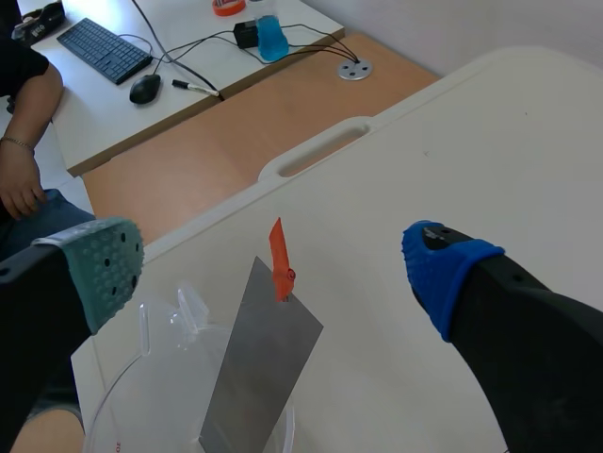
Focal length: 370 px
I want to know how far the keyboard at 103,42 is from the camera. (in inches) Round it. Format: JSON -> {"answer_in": 39}
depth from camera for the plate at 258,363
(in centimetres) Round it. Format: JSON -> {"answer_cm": 16}
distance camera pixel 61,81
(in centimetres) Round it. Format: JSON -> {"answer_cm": 90}
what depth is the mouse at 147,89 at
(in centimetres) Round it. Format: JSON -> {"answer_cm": 82}
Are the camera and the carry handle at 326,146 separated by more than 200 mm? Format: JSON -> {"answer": true}
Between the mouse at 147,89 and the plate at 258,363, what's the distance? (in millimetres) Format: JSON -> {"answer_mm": 819}
